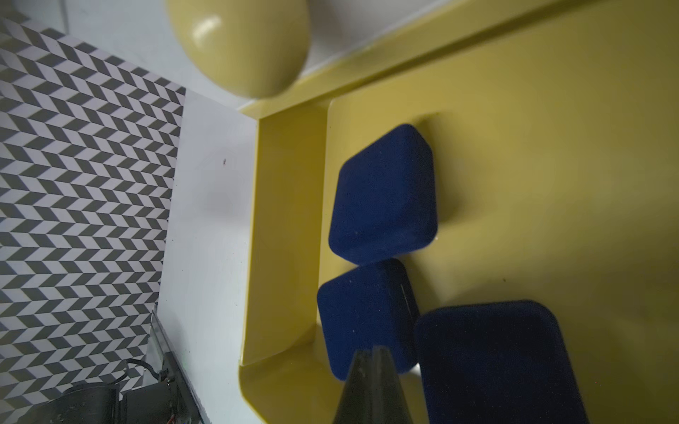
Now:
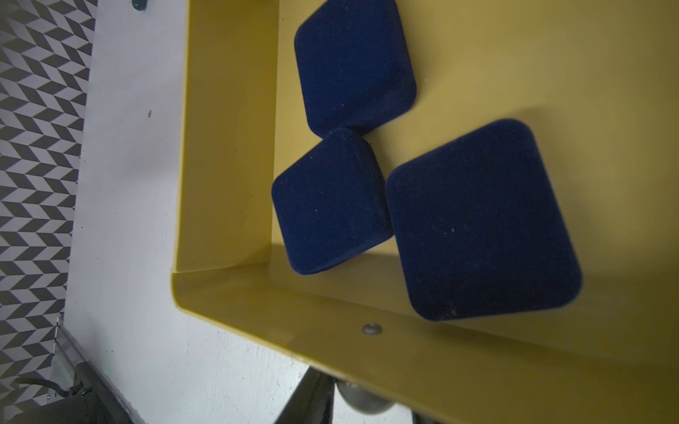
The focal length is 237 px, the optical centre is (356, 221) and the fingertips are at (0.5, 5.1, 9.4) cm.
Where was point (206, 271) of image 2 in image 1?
[265, 358]
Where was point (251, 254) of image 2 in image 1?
[300, 335]
